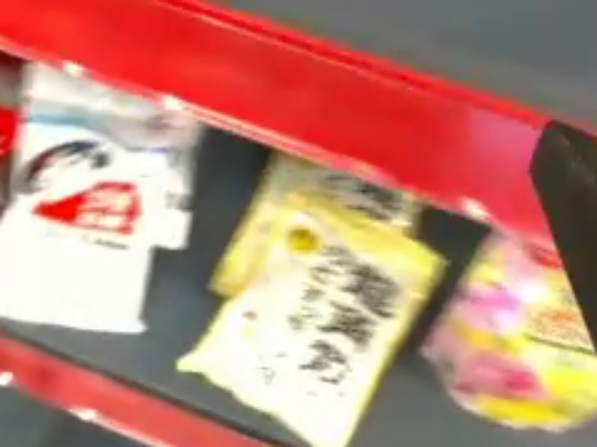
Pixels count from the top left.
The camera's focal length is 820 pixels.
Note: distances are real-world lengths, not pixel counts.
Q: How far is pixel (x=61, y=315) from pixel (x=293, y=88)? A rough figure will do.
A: 17 inches
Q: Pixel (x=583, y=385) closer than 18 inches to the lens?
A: nope
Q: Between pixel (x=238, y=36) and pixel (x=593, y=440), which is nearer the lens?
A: pixel (x=238, y=36)
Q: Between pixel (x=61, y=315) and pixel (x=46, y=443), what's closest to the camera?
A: pixel (x=61, y=315)
